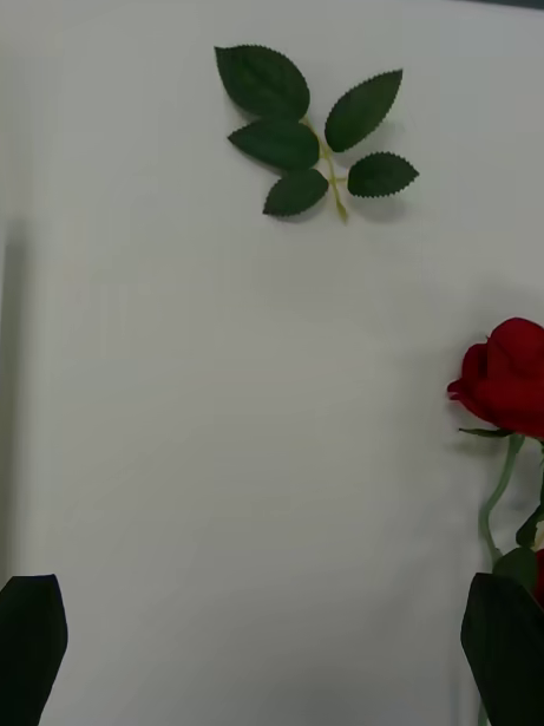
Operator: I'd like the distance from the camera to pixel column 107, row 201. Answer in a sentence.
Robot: Pixel column 107, row 201 sits about 289 mm away.
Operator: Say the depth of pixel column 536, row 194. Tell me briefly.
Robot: Somewhere near 339 mm.
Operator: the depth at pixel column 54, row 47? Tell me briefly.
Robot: Approximately 292 mm.
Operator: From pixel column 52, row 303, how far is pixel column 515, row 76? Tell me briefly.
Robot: Straight line: 371 mm.
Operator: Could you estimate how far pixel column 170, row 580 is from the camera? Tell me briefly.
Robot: 276 mm, roughly.
